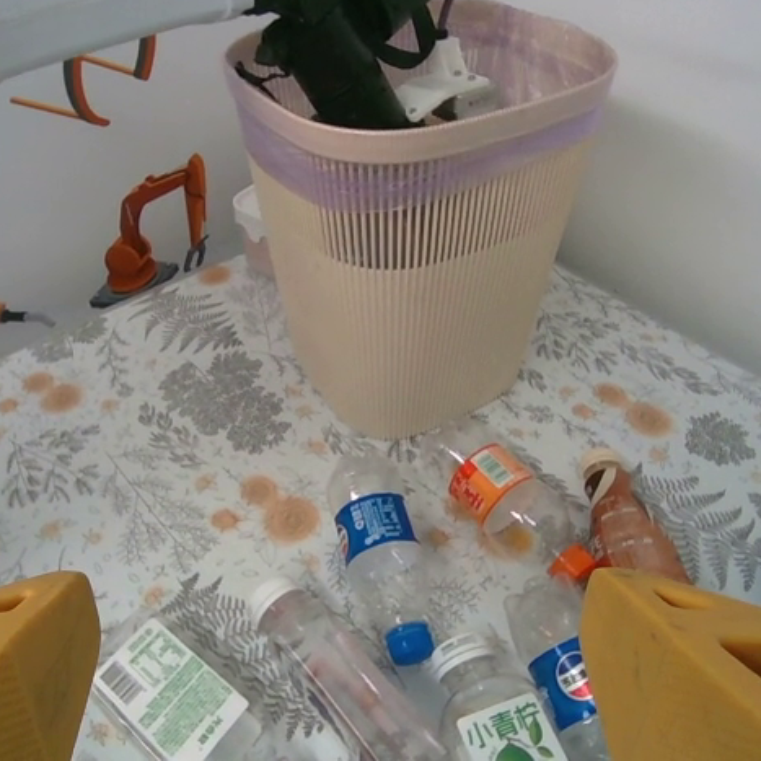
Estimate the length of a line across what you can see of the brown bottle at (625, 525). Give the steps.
Real size ≈ 4.7 cm
Endpoints: (590, 547), (647, 512)
Apparent size = √((647 - 590)² + (547 - 512)²) = 67 px
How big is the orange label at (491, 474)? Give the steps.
Real size ≈ 5.3 cm
Endpoints: (461, 503), (511, 457)
Apparent size = √((511 - 461)² + (503 - 457)²) = 68 px
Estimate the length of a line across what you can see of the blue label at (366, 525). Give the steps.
Real size ≈ 5.1 cm
Endpoints: (339, 535), (406, 513)
Apparent size = √((406 - 339)² + (535 - 513)²) = 71 px
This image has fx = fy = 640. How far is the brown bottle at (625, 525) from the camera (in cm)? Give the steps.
Distance = focal length × real size / apparent size = 640 × 4.7 / 67 = 44.9 cm
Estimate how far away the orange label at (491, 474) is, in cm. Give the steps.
Distance = focal length × real size / apparent size = 640 × 5.3 / 68 = 49.9 cm
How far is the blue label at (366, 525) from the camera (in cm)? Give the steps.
Distance = focal length × real size / apparent size = 640 × 5.1 / 71 = 46.0 cm
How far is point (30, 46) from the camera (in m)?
0.311
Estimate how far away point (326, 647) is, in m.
0.400
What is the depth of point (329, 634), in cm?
40.6
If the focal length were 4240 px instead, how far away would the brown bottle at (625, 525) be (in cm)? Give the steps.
Distance = focal length × real size / apparent size = 4240 × 4.7 / 67 = 297.4 cm
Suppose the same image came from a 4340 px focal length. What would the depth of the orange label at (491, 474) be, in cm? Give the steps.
Distance = focal length × real size / apparent size = 4340 × 5.3 / 68 = 338.3 cm
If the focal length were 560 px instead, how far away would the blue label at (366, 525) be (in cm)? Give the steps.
Distance = focal length × real size / apparent size = 560 × 5.1 / 71 = 40.2 cm
